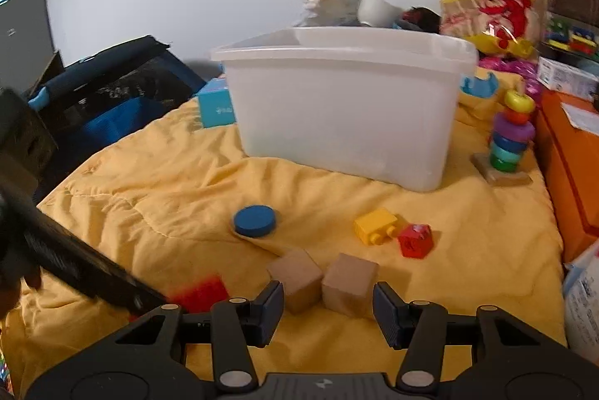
Prompt: open gripper how much for the small yellow brick located at (377, 226) (inches)? Reply in plain English.
Response: I'd estimate 1.4 inches.

Prompt: Depth estimate for the yellow cloth located at (156, 201), please. Report lengths in inches. Reply in plain English.
Response: Roughly 11.8 inches from the viewpoint.

